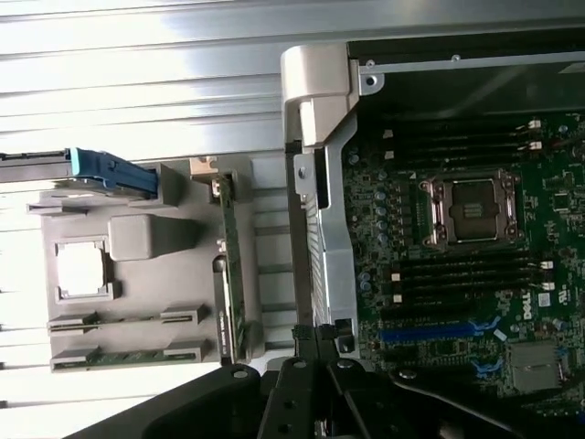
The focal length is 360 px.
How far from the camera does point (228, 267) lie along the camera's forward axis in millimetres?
291

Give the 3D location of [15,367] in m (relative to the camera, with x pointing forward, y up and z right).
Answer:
(0.370, -0.149, -0.286)

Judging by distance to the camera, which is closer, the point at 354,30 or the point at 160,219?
the point at 160,219

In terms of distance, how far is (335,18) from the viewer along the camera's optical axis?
369mm

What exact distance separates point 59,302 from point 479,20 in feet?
1.67

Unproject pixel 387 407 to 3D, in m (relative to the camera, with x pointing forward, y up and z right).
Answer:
(0.082, -0.042, 0.022)

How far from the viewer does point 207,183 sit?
0.979 feet

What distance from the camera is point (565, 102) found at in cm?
33.6

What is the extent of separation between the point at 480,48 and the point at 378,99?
9.4 centimetres

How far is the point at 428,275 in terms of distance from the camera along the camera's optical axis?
0.35 metres

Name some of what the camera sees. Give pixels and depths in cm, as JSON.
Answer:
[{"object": "processor socket", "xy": [472, 209], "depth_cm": 35.4}, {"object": "motherboard", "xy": [456, 266], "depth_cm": 35.5}]

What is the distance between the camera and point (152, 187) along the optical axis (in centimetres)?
32.0

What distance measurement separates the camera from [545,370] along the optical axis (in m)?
0.35

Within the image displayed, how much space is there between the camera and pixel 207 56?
37.1 centimetres

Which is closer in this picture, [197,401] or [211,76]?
[197,401]

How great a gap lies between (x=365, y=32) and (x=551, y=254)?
29.4cm

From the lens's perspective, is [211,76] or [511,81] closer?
[511,81]

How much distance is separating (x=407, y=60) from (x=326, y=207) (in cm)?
9.6
